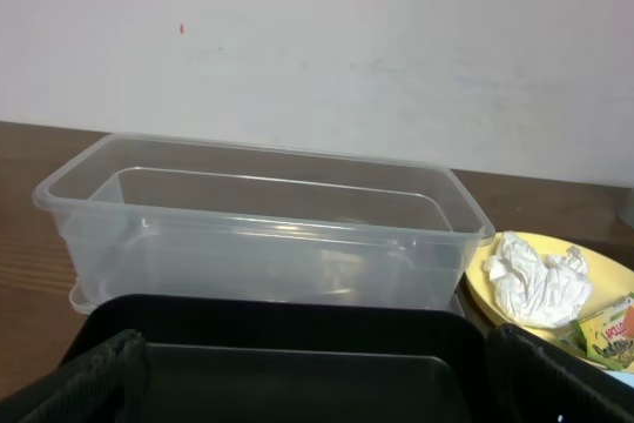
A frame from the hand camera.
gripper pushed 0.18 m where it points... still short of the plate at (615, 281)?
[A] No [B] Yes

B

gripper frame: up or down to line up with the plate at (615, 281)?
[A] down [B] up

A

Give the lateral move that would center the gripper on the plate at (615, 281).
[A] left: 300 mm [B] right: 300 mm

B

